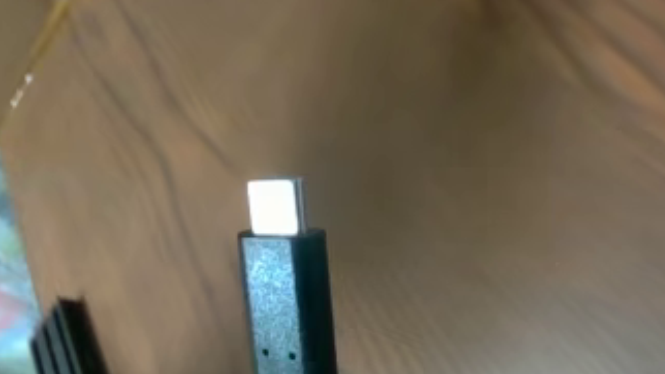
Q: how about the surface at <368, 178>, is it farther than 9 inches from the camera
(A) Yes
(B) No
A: A
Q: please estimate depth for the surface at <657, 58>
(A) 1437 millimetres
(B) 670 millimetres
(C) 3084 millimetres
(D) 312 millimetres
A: D
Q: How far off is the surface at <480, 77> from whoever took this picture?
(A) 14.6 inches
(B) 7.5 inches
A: A
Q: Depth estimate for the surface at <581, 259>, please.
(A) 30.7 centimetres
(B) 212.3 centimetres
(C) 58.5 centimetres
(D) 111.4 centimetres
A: A
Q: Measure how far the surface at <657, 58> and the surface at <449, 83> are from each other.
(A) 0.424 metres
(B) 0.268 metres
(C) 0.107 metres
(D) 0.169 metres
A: C
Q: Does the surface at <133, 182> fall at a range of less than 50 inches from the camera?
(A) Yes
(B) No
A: A
